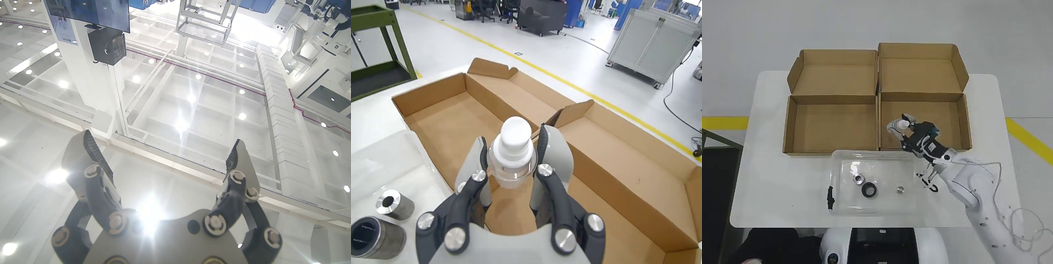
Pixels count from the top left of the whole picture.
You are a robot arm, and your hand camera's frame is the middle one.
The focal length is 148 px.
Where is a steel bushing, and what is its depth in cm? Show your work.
Position in the image: (394, 204)
Opposite edges: (378, 198), (413, 211)
Span in the image = sqrt((413 - 378)^2 + (211 - 198)^2) = 37 px
Physical span: about 6.0 cm
Depth = focal length * physical span / span in the image = 148 * 6.0 / 37 = 24.0 cm
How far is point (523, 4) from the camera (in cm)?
290.1
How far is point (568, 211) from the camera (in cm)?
6.8
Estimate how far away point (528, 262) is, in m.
0.051
